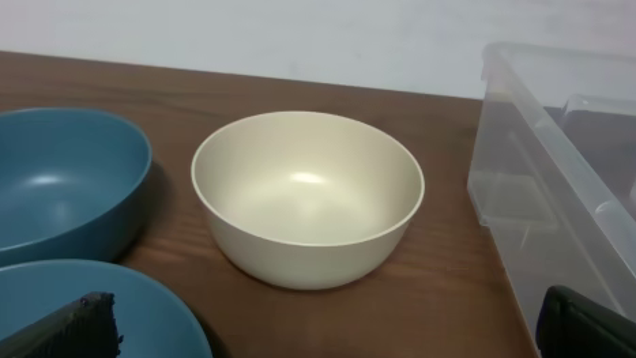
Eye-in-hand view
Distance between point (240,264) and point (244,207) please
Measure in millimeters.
about 73 mm
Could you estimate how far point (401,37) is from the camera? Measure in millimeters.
about 563 mm
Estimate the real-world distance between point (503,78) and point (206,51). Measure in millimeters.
about 413 mm
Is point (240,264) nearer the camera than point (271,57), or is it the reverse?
point (240,264)
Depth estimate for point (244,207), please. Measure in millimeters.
about 358 mm
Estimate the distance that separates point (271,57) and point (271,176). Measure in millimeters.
about 264 mm
